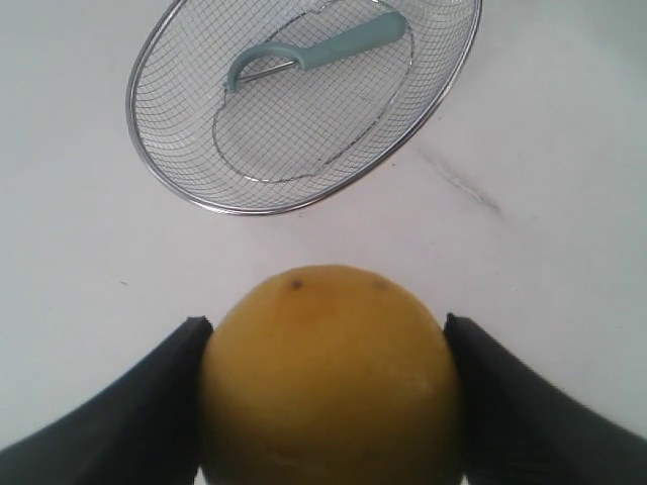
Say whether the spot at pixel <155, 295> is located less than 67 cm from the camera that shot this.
Yes

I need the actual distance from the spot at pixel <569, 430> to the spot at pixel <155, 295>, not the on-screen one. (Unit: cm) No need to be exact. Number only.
35

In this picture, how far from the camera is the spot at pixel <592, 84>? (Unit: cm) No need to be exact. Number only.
43

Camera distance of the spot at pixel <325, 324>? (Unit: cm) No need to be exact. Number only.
9

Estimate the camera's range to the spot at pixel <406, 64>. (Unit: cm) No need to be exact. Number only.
44

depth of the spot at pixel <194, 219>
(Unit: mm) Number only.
407

